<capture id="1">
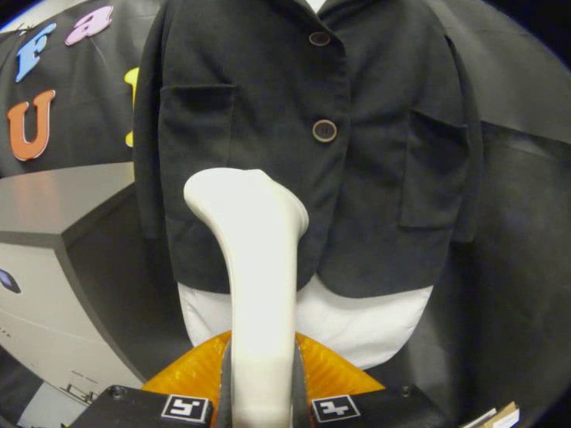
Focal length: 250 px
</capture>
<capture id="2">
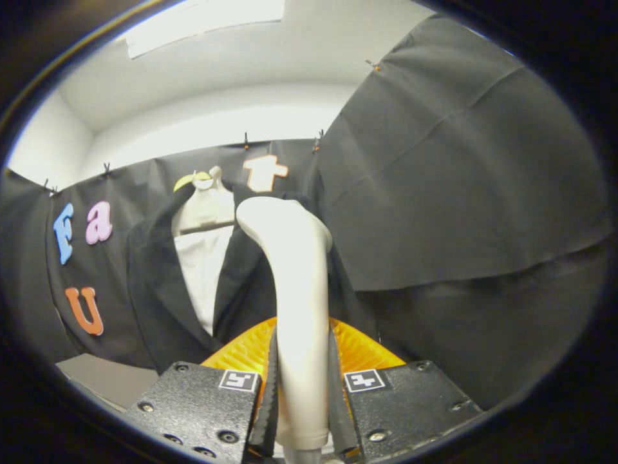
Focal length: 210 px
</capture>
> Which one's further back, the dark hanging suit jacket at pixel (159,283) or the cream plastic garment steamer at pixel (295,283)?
the dark hanging suit jacket
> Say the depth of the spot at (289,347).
3.9 inches
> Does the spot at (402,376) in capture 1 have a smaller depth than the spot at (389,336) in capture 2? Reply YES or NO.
NO
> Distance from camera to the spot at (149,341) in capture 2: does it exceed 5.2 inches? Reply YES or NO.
YES
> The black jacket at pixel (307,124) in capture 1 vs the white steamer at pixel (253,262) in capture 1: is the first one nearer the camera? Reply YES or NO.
NO
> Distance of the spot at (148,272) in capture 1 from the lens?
12.1 inches
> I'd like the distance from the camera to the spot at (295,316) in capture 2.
4.3 inches
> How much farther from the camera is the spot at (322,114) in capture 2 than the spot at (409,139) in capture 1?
44.1 inches
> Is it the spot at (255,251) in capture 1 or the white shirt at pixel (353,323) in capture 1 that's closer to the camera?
the spot at (255,251) in capture 1
